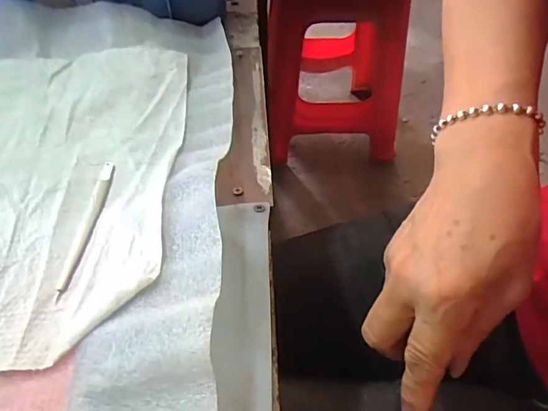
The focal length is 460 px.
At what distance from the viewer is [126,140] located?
13.49 inches

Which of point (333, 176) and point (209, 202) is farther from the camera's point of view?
point (333, 176)

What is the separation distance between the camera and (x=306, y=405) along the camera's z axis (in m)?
0.312

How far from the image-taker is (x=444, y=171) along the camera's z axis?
0.843 ft

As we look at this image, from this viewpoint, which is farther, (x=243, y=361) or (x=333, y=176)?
(x=333, y=176)

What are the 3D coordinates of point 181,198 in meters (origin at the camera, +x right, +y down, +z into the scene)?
(-0.056, -0.004, 0.276)

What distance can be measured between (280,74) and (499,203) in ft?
2.807

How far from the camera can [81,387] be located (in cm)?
21.3

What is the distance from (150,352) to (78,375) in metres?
0.044

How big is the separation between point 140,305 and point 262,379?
0.072 m

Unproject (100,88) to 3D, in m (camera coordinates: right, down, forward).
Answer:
(-0.146, -0.098, 0.383)

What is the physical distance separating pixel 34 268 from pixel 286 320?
205 mm

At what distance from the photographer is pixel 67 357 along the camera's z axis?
8.99 inches

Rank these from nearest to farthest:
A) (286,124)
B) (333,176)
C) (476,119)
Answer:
(476,119) → (286,124) → (333,176)

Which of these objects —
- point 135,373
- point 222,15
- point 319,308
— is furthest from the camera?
point 222,15

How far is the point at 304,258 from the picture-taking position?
0.407 m

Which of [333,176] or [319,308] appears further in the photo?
[333,176]

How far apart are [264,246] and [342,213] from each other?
3.231ft

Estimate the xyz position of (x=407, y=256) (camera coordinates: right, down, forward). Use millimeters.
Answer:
(70, 27, 240)

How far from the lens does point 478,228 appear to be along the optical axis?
0.227 m

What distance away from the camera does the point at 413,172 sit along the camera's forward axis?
4.233 ft

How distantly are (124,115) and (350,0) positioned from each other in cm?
75.6

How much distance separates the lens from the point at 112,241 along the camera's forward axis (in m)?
0.271
